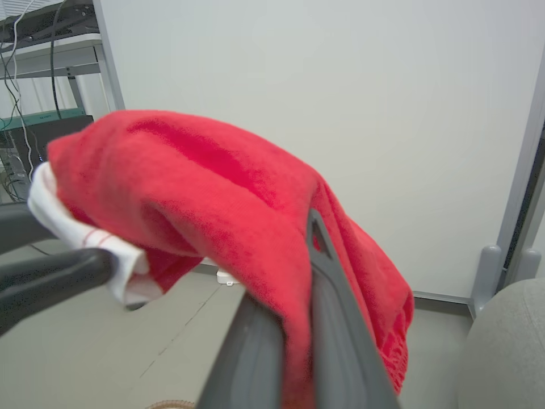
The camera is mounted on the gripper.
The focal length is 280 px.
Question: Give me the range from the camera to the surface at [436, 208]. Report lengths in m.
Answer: 0.601 metres

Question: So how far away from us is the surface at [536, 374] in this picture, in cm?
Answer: 25.2 centimetres

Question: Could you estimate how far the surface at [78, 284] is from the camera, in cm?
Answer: 11.8 centimetres

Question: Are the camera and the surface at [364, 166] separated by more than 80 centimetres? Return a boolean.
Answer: False

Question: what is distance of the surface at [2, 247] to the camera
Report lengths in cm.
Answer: 10.0 centimetres

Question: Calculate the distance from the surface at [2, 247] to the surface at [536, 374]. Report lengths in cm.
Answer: 43.1 centimetres

